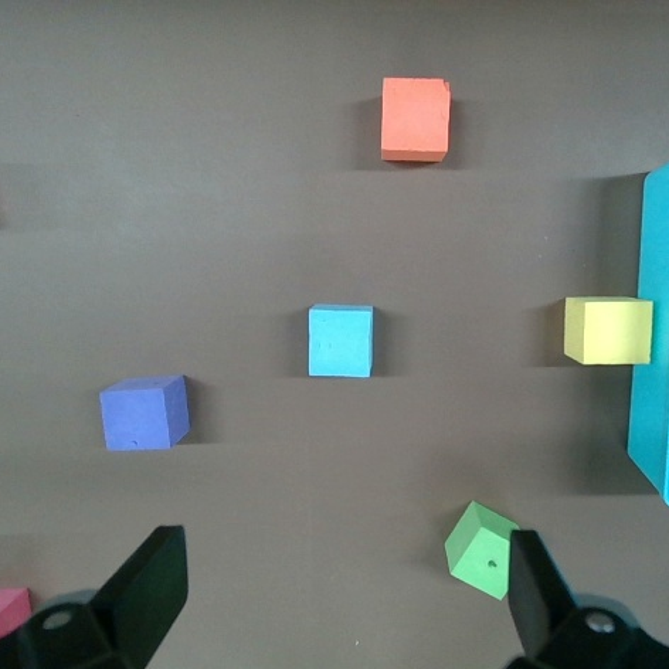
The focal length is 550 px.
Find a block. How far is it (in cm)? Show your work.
Location: (415, 102)
Endpoints: (381, 119), (448, 119)
Size in the image = 448 - 381 = 67 px
Actual size: about 5.9 cm
Depth = focal length * actual size / size in the image = 550 * 5.9 / 67 = 48.4 cm
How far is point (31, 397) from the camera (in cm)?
58.0
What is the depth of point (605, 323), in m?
0.508
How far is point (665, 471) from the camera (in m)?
0.491
